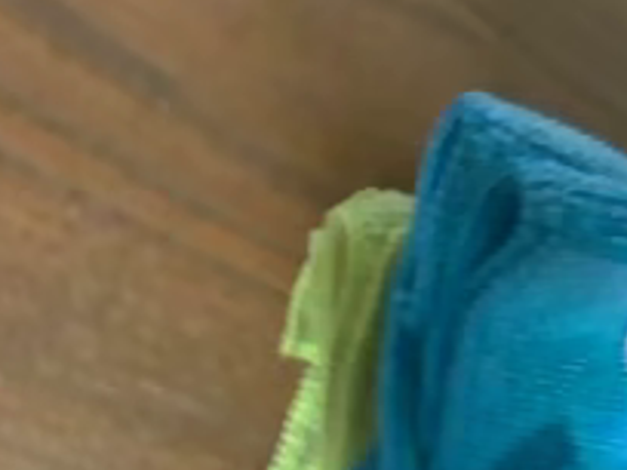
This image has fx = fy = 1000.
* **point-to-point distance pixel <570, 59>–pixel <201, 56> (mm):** 112
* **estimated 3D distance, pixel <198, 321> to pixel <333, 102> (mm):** 73
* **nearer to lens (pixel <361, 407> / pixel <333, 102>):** pixel <361, 407>
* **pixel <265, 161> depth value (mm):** 293
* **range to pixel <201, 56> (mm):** 296
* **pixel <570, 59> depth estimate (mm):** 317
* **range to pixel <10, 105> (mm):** 285
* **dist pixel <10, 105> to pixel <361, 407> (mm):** 124
